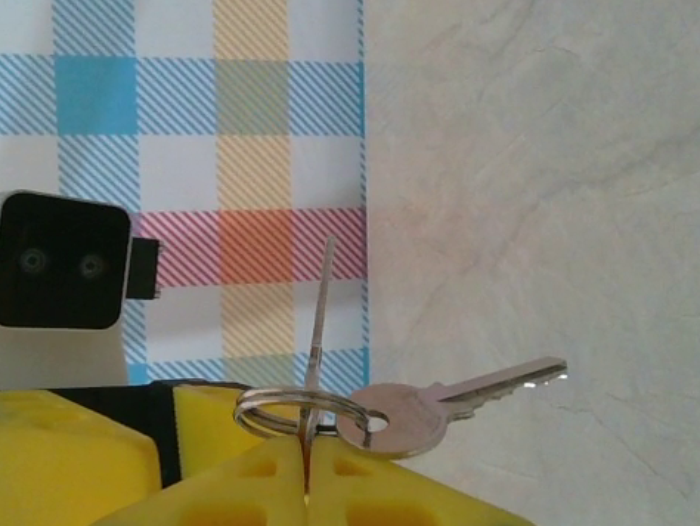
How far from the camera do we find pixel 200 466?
15.6 centimetres

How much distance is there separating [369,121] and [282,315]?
0.817ft

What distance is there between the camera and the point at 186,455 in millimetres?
163

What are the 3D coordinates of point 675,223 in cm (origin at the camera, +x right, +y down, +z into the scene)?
(13.5, -1.7, 25.4)

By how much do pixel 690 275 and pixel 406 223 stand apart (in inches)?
12.03

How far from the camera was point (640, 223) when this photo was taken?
0.893ft

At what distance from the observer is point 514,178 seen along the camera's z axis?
14.44 inches

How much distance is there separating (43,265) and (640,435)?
0.865 feet

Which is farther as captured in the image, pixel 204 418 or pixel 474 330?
pixel 474 330

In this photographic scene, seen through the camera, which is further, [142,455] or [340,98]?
[340,98]

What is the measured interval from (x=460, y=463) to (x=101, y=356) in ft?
1.108

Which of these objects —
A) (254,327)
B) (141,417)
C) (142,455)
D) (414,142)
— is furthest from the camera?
(254,327)

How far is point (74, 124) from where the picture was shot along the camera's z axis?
0.613 meters

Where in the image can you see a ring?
(297, 410)

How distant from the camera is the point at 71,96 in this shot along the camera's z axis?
609mm

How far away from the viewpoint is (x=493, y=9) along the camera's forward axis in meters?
0.380

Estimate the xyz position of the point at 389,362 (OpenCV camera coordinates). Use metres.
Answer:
(0.039, 0.101, 0.600)

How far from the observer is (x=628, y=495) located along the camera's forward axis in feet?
0.946
